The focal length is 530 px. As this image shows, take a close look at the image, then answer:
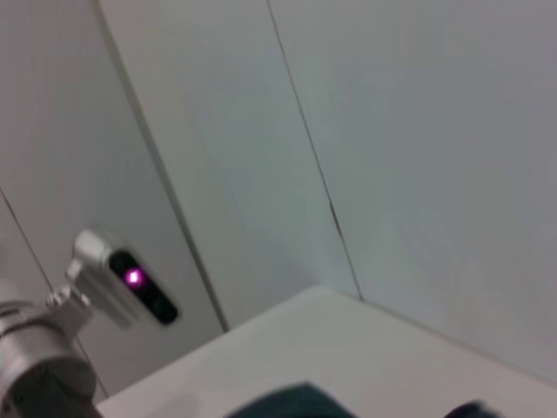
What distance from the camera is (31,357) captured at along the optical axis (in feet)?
1.065

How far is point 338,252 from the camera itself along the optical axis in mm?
680

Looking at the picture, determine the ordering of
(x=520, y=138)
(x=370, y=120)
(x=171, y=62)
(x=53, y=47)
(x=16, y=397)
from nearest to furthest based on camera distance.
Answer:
1. (x=16, y=397)
2. (x=520, y=138)
3. (x=370, y=120)
4. (x=171, y=62)
5. (x=53, y=47)

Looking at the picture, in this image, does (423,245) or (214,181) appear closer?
(423,245)

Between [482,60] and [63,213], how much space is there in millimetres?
1089

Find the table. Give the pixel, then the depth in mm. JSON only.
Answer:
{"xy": [348, 349], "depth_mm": 624}

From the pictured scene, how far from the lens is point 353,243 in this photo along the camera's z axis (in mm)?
638

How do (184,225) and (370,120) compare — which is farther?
(184,225)

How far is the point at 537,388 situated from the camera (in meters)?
0.473

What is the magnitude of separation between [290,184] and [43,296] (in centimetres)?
84.3

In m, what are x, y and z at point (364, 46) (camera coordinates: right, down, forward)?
(0.071, -0.147, 0.472)

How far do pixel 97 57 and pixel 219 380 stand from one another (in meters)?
0.840

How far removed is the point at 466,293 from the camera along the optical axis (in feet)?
1.677

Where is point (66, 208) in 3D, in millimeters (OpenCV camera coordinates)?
(-510, -5, 1242)

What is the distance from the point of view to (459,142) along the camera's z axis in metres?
0.434

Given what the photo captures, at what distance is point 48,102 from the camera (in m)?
1.183

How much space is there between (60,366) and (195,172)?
28.81 inches

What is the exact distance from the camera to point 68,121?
1.205 metres

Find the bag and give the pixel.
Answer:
(287,401)
